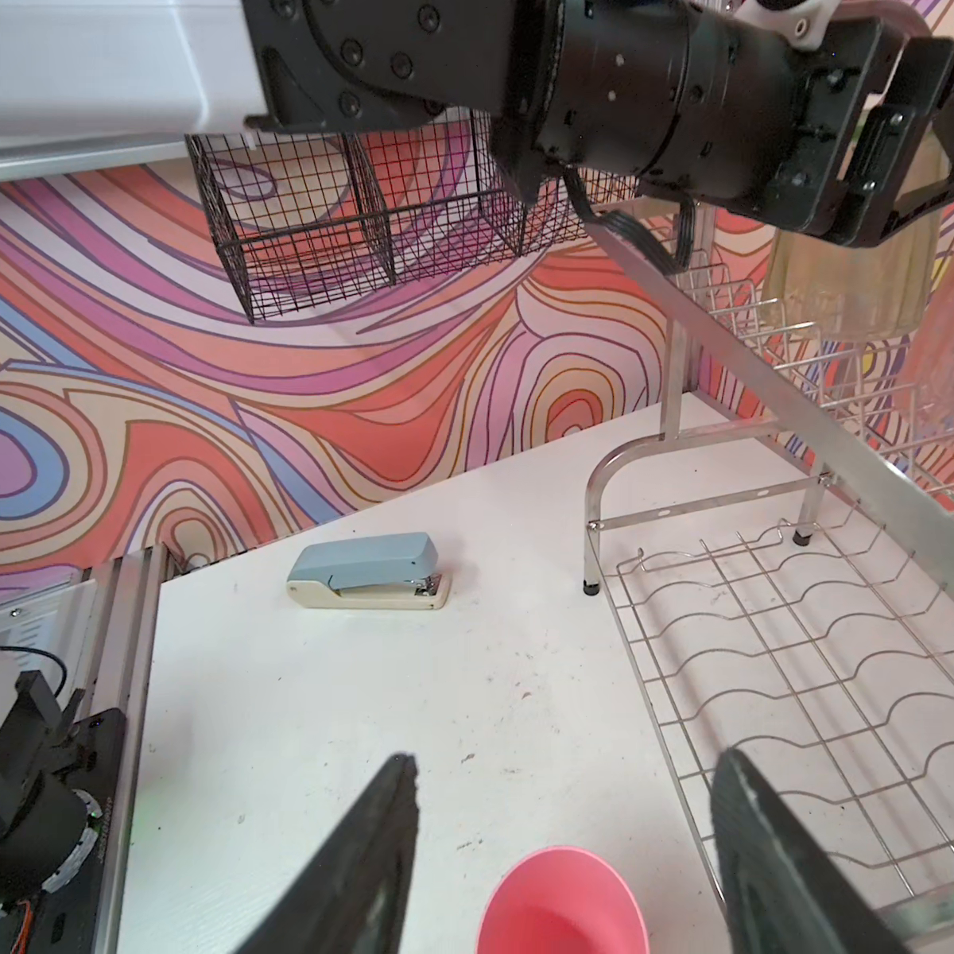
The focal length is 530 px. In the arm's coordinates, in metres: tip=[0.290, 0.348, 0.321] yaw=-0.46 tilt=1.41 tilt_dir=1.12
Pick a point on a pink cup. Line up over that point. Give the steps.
Pink cup: pixel (562, 905)
Going straight down, the gripper lands: below the picture
Offset right in the picture ≈ -0.003 m
Offset up in the picture ≈ 0.060 m
Picture right, in the arm's axes = (cos(yaw), sin(yaw)) = (cos(-0.46), sin(-0.46)) = (0.896, -0.444)
Picture up, in the arm's axes = (-sin(yaw), cos(yaw)) = (0.444, 0.896)
Move = offset right × picture right + offset up × picture up = -0.003 × (0.896, -0.444) + 0.060 × (0.444, 0.896) = (0.024, 0.055) m
Target = tip + move = (0.290, 0.348) + (0.024, 0.055) = (0.314, 0.403) m
Distance to move = √(0.024² + 0.055²) = 0.060 m
Lined up before moving (within 0.02 m)? 0.060 ≥ 0.02, so no
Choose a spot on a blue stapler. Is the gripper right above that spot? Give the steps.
Blue stapler: pixel (360, 571)
Going straight down, the gripper lands: below the picture
Offset right in the picture ≈ -0.188 m
Offset up in the picture ≈ 0.312 m
Picture right, in the arm's axes = (cos(yaw), sin(yaw)) = (cos(-0.46), sin(-0.46)) = (0.896, -0.444)
Picture up, in the arm's axes = (-sin(yaw), cos(yaw)) = (0.444, 0.896)
Move = offset right × picture right + offset up × picture up = -0.188 × (0.896, -0.444) + 0.312 × (0.444, 0.896) = (-0.030, 0.363) m
Target = tip + move = (0.290, 0.348) + (-0.030, 0.363) = (0.260, 0.711) m
Distance to move = √((-0.030)² + 0.363²) = 0.364 m
Lined up (within 0.02 m)? 0.364 ≥ 0.02, so no
